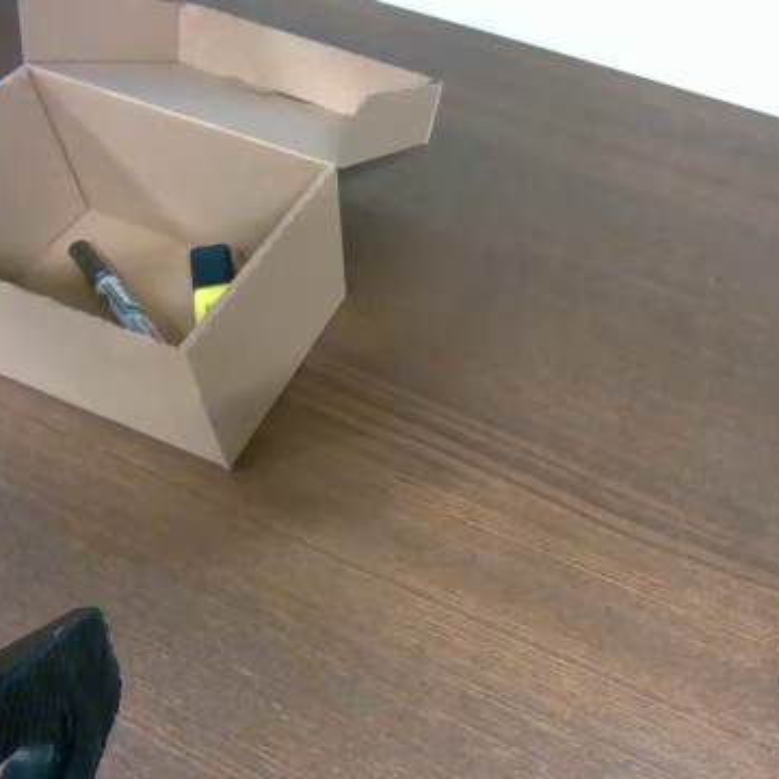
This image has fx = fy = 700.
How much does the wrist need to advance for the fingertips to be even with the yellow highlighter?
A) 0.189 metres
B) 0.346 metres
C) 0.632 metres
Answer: B
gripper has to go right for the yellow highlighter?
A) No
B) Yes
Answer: A
